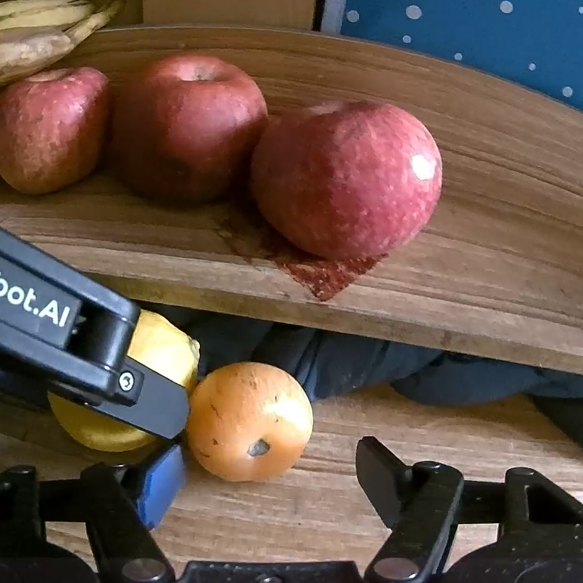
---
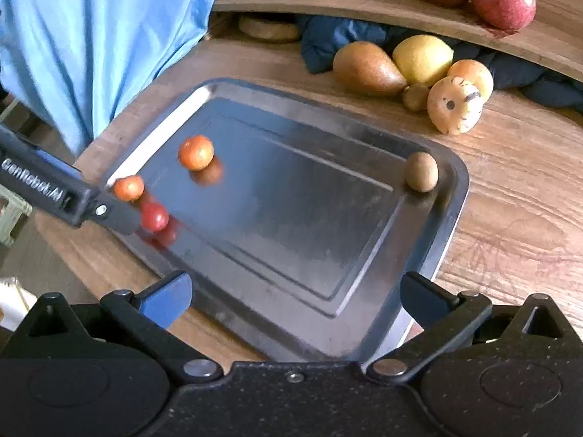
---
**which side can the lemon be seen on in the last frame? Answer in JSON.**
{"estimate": "right"}

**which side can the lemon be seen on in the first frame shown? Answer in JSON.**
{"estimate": "left"}

